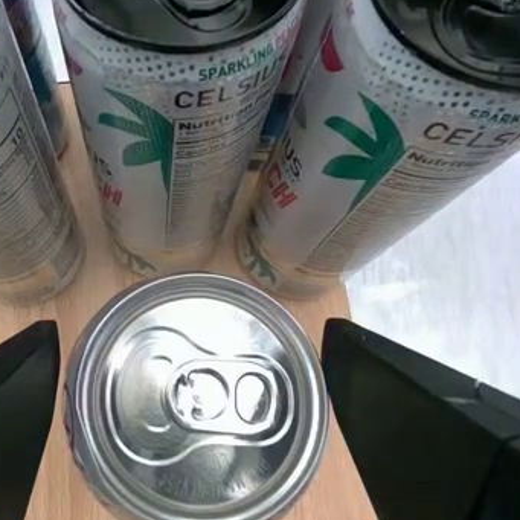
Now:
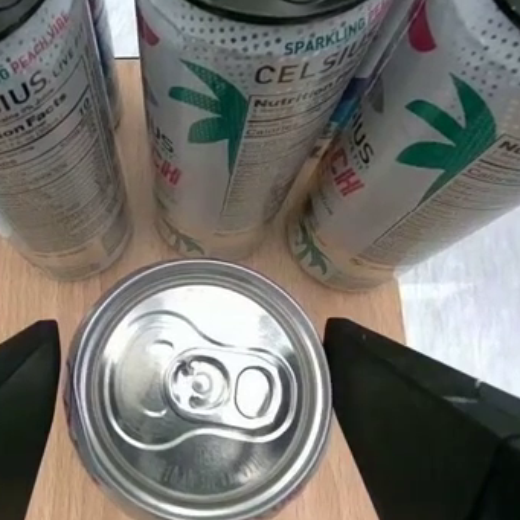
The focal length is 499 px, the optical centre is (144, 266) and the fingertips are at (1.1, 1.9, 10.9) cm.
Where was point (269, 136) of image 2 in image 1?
[198, 156]
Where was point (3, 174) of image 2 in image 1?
out of view
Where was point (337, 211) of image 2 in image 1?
[278, 222]
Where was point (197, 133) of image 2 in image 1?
[130, 156]
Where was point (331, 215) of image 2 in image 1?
[273, 227]
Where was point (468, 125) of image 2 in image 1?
[379, 139]
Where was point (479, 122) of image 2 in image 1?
[388, 136]
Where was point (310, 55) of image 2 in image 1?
[224, 80]
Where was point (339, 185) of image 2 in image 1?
[276, 198]
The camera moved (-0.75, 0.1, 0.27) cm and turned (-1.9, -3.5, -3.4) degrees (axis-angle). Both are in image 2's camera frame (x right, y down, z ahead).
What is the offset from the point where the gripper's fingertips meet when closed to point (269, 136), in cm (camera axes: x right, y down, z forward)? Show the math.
Same point in image 1: (198, 156)
Lens distortion: small
With the camera's turn undone = (198, 156) rotated by (1.9, 3.5, 3.4) degrees = (237, 142)
Parallax in x = 237 - 269 = -32 px
Pixels from centre = 237 - 144 = 93 px
Depth = (focal length * move right - pixels from centre * move ahead) / parallax = (499 * (-0.75) - 93 * 0.27) / (-32) = (-374.25 - 25.11) / (-32) = -399.36 / (-32) = 12.5 cm
Right of the camera = (x - centre x) * depth / focal length = (269 - 144) * 12.5 / 499 = 3.1 cm
Down from the camera = (y - centre y) * depth / focal length = (136 - 266) * 12.5 / 499 = -3.3 cm
Offset = (right, down, depth) - fingertips = (3.1, -3.3, 12.5) - (1.1, 1.9, 10.9) = (2.0, -5.2, 1.6) cm
Between the fingers? no
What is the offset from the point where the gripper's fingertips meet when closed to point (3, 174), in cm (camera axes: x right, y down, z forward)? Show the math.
Same point in image 1: out of view, so can't triangulate
Depth ~ 12.9 cm
Right of the camera = (x - centre x) * depth / focal length = (3 - 144) * 12.9 / 499 = -3.6 cm
Down from the camera = (y - centre y) * depth / focal length = (174 - 266) * 12.9 / 499 = -2.4 cm
Offset = (right, down, depth) - fingertips = (-3.6, -2.4, 12.9) - (1.1, 1.9, 10.9) = (-4.7, -4.3, 2.0) cm
Between the fingers? no
